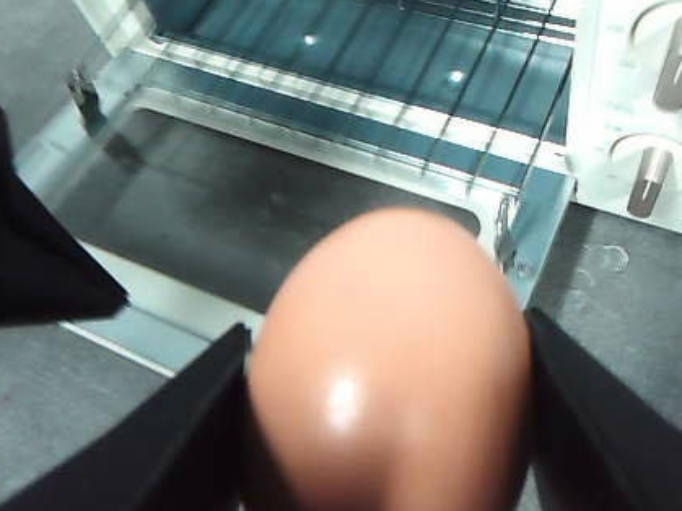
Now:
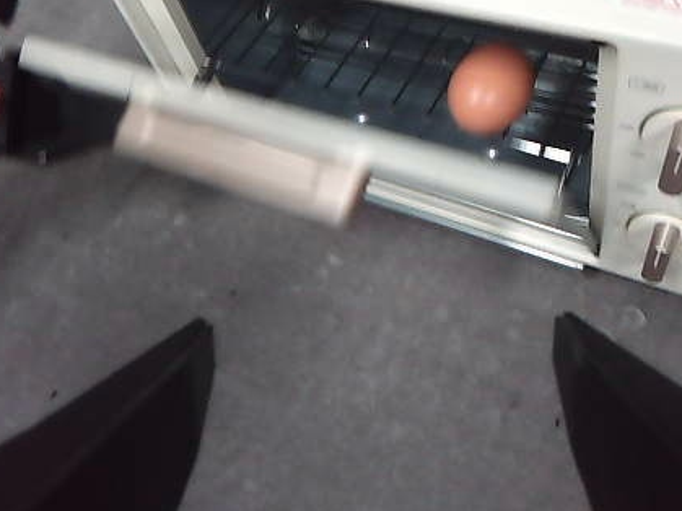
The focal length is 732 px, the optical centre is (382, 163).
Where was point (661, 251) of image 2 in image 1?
[652, 180]
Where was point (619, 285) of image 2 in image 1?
[599, 221]
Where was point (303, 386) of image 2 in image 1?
hidden
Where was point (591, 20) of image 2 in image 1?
out of view
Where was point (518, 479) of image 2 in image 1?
hidden
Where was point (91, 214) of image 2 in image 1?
hidden
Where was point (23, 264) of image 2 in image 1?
out of view
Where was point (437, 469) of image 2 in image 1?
hidden
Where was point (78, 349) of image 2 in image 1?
out of view
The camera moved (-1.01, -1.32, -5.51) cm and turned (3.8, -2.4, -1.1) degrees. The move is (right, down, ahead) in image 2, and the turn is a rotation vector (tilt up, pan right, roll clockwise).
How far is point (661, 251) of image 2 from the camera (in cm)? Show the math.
In image 1: (652, 180)
Lens distortion: small
With the camera's turn undone = (652, 180) rotated by (-3.8, 2.4, 1.1) degrees = (688, 235)
Parallax in x = 688 - 661 = 27 px
Pixels from centre = 688 - 382 = 306 px
Depth = (focal length * move right - pixels from centre * move ahead) / parallax = (732 * (-1.01) - 306 * (-5.51)) / 27 = (-739.32 - (-1686.06)) / 27 = 946.74 / 27 = 35.1 cm
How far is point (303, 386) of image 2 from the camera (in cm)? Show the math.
In image 1: hidden, so can't triangulate
Depth by eye ≈ 42.8 cm
